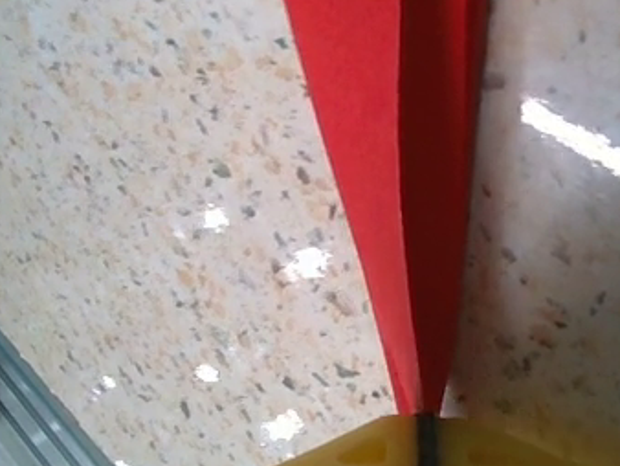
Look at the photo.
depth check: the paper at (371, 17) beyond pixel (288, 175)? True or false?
False.
